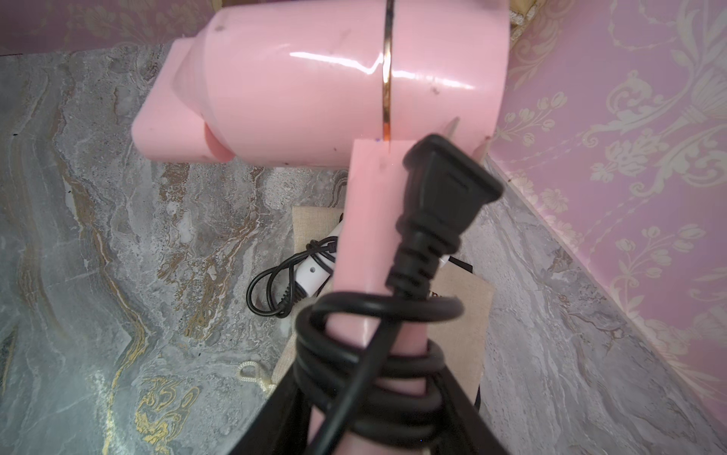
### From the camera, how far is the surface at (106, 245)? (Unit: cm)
Approximately 26.7 centimeters.

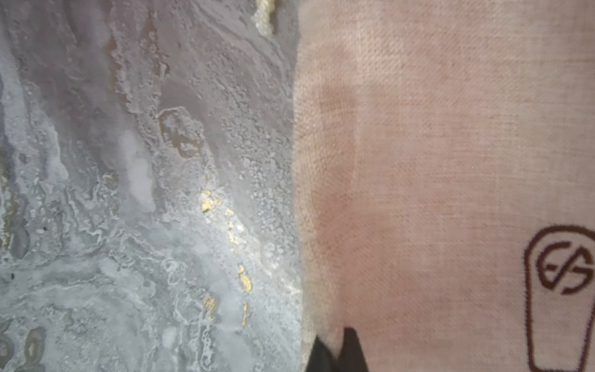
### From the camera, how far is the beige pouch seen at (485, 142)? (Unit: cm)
Approximately 9.9 centimeters.

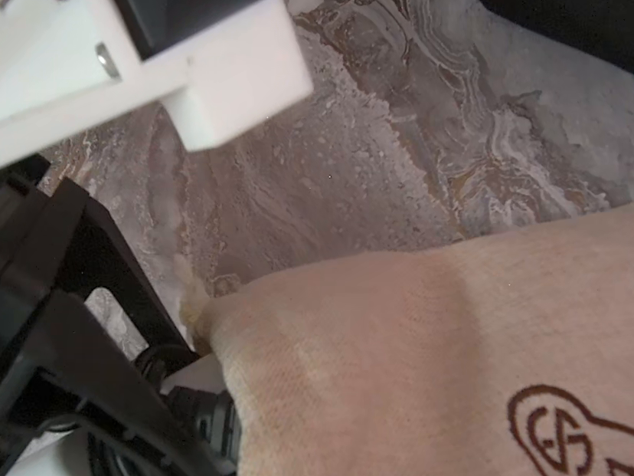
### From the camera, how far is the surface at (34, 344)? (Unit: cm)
Approximately 9.1 centimeters.

